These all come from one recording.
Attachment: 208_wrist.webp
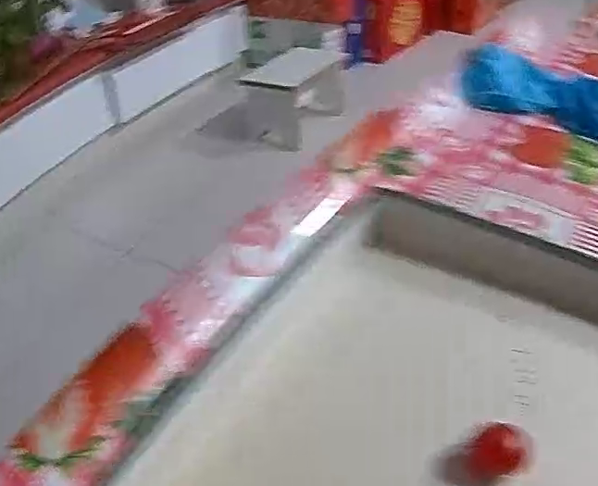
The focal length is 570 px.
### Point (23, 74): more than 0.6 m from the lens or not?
yep

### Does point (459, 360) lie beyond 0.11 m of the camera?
yep

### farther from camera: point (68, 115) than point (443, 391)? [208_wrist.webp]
yep

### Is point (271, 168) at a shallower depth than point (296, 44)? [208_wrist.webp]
yep

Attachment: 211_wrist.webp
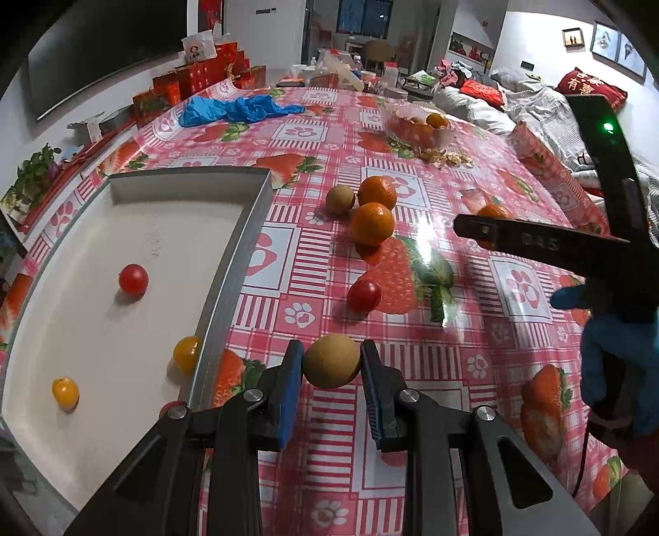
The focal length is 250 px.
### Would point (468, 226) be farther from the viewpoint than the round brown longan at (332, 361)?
yep

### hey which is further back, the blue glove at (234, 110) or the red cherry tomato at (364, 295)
blue glove

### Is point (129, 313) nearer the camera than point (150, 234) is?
yep

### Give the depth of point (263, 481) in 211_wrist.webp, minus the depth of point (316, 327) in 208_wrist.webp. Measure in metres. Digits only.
-0.19

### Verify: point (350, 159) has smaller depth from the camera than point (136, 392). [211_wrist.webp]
nope

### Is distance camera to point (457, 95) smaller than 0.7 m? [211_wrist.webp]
nope

